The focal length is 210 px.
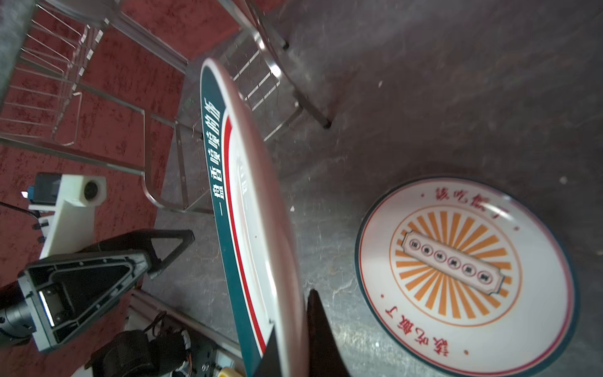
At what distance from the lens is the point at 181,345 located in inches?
16.05

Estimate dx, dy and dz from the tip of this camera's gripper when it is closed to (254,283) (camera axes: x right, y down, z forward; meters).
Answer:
(-0.035, 0.028, 0.084)

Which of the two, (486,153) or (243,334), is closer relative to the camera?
(243,334)

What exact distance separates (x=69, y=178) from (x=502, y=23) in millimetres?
522

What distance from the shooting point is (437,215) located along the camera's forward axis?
0.237m

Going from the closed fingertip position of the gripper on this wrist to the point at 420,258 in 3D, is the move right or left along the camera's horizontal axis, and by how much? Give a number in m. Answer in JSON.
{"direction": "right", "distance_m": 0.138}

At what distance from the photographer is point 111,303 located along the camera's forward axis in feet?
0.602

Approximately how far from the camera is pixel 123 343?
35.0 centimetres

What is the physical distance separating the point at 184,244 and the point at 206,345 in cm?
25.6

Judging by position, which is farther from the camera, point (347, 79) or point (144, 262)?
point (347, 79)

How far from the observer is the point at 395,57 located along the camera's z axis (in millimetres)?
332

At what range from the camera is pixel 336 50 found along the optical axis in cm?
39.9

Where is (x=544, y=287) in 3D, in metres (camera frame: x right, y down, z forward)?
(0.210, 0.084, 0.180)

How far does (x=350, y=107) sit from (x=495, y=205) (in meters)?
0.230

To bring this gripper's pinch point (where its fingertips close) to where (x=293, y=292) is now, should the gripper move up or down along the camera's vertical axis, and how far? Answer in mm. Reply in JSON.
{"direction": "up", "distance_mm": 18}

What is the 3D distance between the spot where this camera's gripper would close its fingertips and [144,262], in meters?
0.166

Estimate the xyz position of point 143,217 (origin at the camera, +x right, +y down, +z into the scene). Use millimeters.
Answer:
(-491, 103, 672)

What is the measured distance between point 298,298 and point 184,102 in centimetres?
78.7

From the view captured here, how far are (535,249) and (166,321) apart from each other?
660 millimetres

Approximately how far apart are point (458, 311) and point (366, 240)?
10.6 cm

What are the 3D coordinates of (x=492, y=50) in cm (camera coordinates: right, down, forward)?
(24.4, -15.5, 26.4)

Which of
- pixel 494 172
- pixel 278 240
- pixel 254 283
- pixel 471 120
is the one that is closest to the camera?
pixel 278 240

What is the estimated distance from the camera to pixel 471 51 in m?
0.277

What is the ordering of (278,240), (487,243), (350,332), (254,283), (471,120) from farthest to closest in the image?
(350,332) > (471,120) > (487,243) > (254,283) > (278,240)

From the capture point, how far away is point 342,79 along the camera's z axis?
37.8cm

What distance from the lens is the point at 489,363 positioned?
0.187m

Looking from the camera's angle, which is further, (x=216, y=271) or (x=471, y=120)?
(x=216, y=271)
